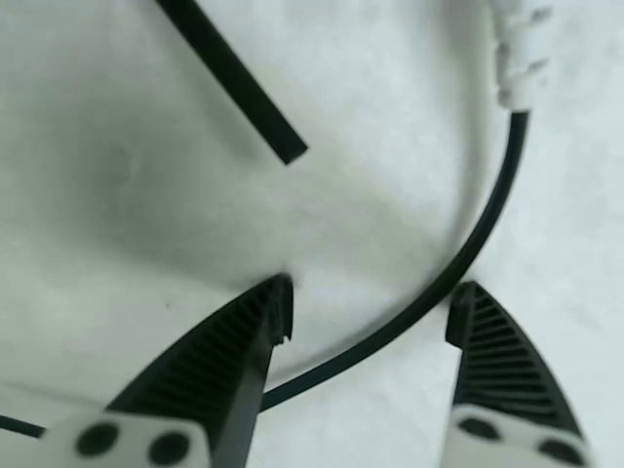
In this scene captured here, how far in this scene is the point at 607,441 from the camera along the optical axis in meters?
0.15

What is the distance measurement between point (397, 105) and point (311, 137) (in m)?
0.02

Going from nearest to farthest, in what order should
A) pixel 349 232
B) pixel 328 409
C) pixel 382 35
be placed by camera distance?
pixel 382 35 → pixel 349 232 → pixel 328 409

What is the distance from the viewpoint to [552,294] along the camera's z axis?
4.31 inches

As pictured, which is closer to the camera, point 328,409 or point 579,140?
point 579,140

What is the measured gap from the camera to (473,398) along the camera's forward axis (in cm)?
8.3

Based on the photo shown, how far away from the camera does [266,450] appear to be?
6.56 inches

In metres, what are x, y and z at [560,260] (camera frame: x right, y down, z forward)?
(0.059, 0.007, 0.103)

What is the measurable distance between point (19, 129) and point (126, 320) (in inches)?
2.33

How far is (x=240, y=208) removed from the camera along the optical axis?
101mm

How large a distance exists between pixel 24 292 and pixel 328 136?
0.10 m

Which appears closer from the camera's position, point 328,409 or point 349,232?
point 349,232

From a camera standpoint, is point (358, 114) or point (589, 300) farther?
point (589, 300)

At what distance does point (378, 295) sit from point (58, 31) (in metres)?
0.09

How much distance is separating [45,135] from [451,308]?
0.330 ft

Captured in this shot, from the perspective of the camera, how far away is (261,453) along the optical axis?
168mm

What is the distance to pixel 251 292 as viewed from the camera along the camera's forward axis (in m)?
0.11

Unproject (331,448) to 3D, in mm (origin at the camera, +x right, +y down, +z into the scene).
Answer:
(9, 80, 161)

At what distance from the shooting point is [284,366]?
0.443 ft

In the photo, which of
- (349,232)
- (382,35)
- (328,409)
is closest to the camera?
(382,35)

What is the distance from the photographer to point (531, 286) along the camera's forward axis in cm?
10.8

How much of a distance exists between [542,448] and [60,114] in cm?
10.8

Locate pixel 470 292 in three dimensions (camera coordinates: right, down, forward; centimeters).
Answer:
(3.9, 1.5, 10.7)
